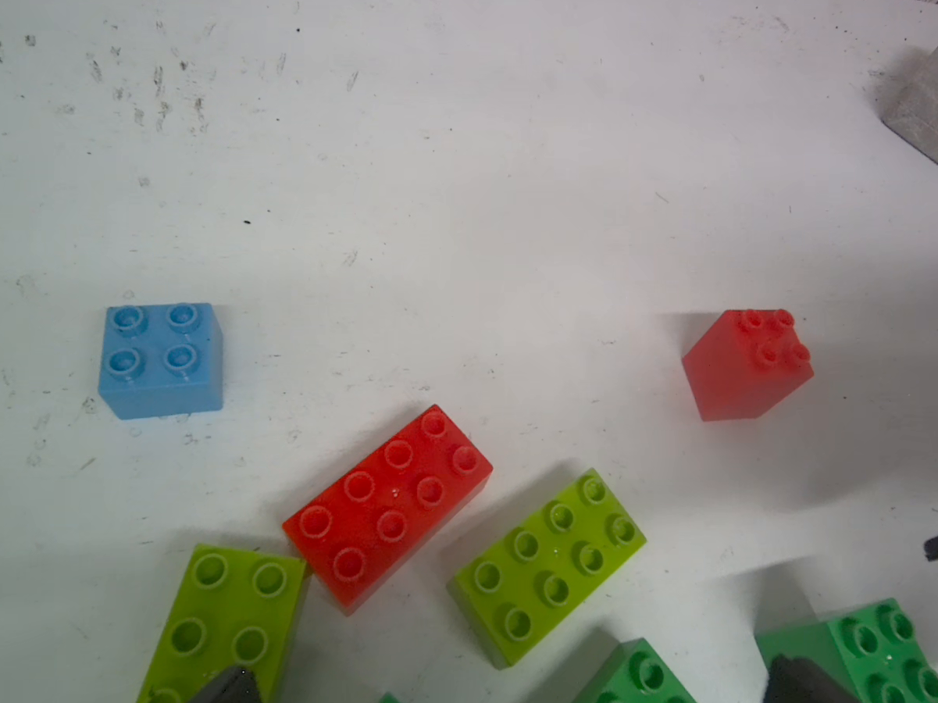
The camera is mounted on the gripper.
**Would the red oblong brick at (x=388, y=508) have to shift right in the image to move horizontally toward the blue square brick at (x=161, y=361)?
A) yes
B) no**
B) no

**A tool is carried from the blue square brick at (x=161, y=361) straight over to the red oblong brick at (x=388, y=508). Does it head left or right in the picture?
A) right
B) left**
A) right

